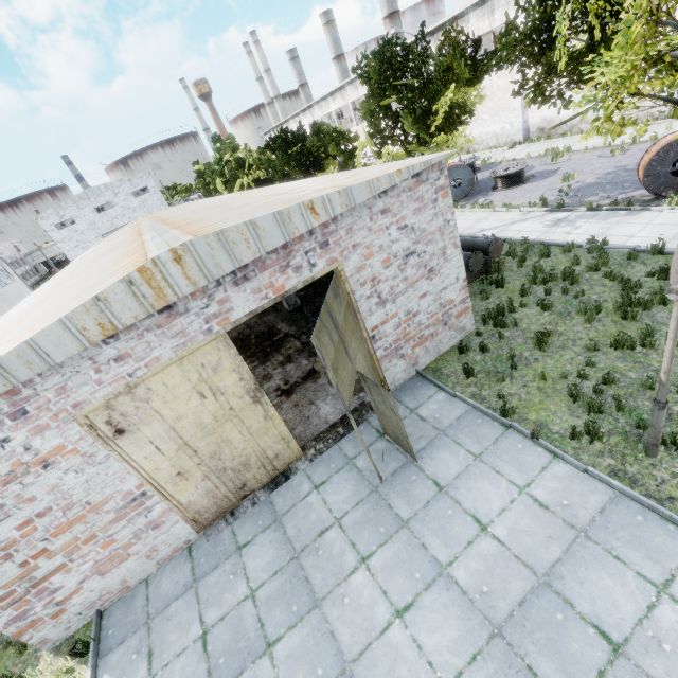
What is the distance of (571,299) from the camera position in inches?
391

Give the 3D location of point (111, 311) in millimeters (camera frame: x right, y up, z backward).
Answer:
(-3624, 431, -5406)

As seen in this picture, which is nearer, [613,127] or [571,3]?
[571,3]

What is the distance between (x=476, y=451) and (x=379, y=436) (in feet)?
7.34

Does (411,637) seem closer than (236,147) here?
Yes

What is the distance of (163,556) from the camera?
752cm

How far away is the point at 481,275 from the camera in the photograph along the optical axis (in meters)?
12.8

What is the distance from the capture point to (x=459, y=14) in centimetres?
2583

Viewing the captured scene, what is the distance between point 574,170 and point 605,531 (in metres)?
18.3

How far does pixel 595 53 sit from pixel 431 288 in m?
5.65

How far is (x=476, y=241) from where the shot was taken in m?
12.4

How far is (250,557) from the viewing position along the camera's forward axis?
6977mm

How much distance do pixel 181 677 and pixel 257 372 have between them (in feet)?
27.3

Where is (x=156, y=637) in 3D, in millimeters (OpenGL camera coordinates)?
(-3430, -5598, -6363)

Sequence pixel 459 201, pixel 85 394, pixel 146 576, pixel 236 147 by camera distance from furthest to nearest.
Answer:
1. pixel 236 147
2. pixel 459 201
3. pixel 146 576
4. pixel 85 394

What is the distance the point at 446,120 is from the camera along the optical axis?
39.9ft

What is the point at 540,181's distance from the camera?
1881 cm

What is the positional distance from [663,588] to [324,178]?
12.0 metres

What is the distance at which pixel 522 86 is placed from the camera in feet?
24.7

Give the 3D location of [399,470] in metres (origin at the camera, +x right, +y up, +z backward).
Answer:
(1.33, -2.87, -7.38)

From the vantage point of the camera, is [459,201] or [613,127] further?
[459,201]

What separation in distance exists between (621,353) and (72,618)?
13.1 metres

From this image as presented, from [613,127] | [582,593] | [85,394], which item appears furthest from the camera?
[613,127]
